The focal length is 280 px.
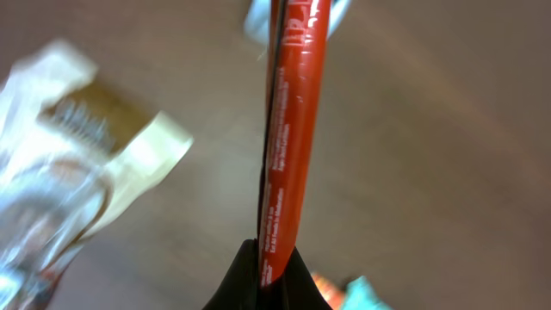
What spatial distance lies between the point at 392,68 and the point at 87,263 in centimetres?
42.2

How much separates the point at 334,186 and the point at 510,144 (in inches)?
12.84

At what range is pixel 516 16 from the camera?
19.08 inches

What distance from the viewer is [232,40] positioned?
1.054 ft

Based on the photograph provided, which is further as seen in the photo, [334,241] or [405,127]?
[405,127]

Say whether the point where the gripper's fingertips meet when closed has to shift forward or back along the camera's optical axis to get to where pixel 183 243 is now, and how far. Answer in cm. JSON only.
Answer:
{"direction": "forward", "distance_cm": 18.2}

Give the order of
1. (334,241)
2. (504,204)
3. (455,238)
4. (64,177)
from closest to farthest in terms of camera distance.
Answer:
(64,177), (334,241), (455,238), (504,204)

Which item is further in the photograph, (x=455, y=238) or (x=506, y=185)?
(x=506, y=185)

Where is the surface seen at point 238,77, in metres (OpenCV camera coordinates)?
(-0.039, -0.087, 0.318)

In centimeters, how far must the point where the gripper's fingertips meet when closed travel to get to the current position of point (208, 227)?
20.6

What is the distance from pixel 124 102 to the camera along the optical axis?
271 millimetres

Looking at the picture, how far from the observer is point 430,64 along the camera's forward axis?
0.410 metres

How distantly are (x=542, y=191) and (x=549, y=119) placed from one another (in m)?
0.130

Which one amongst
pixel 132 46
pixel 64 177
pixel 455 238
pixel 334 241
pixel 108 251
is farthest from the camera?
pixel 455 238

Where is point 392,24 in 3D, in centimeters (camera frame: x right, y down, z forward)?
(17.1, -18.6, 39.8)

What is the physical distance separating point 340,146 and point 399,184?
9.7cm

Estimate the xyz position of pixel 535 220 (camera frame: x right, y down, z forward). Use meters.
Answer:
(0.412, 0.104, 0.434)

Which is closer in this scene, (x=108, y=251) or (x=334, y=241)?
(x=108, y=251)

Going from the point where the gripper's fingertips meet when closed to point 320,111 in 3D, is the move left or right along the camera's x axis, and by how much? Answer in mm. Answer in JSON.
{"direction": "right", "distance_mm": 59}

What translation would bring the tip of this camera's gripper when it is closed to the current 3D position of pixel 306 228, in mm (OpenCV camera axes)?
(39, 50, 223)

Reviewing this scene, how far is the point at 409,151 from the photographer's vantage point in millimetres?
377

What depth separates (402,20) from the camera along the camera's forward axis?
405 mm

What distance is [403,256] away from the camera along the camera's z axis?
13.83 inches

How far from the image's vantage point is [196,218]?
0.283m

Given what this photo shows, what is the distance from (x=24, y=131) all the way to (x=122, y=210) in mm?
102

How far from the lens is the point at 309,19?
0.228ft
